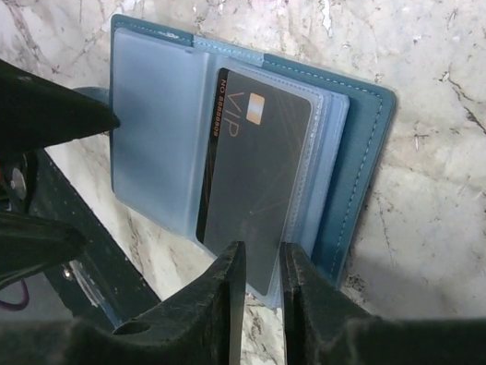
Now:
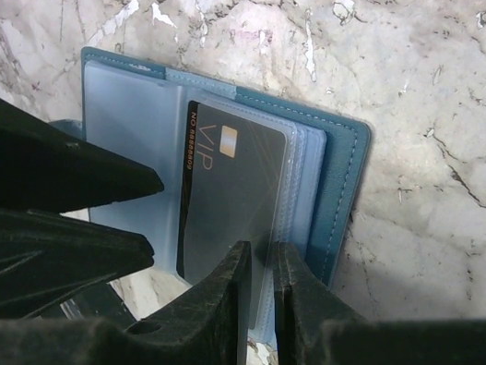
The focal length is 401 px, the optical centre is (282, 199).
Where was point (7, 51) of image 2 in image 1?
[27, 37]
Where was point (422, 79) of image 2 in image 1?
[437, 24]
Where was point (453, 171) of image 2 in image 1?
[468, 112]
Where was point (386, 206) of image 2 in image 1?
[403, 154]
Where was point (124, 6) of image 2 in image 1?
out of view
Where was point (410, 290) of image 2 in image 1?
[428, 235]
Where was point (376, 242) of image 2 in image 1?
[394, 190]
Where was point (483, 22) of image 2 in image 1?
out of view
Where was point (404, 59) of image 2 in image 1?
[419, 6]
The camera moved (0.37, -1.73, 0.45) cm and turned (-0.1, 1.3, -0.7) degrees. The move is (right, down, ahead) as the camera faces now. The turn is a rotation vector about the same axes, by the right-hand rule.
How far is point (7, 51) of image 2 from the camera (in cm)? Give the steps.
In image 1: (27, 37)
Lens distortion: small
Without the rotation = (27, 37) rotated by (0.1, -1.3, 0.7) degrees = (16, 31)
Parallax in y = 31 - 51 = -20 px
Pixels from centre = 31 - 199 = -168 px
Depth = (focal length * move down - pixels from centre * move ahead) / parallax = (401 * (-1.73) - (-168) * 0.45) / (-20) = (-693.73 - (-75.6)) / (-20) = -618.13 / (-20) = 30.9 cm
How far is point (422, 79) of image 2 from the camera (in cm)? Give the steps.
In image 1: (437, 24)
Lens distortion: small
Without the rotation = (437, 24) rotated by (0.1, -1.3, 0.7) degrees = (429, 26)
Parallax in y = 26 - 79 = -53 px
Pixels from centre = 26 - 199 = -173 px
Depth = (focal length * move down - pixels from centre * move ahead) / parallax = (401 * (-1.73) - (-173) * 0.45) / (-53) = (-693.73 - (-77.85)) / (-53) = -615.88 / (-53) = 11.6 cm
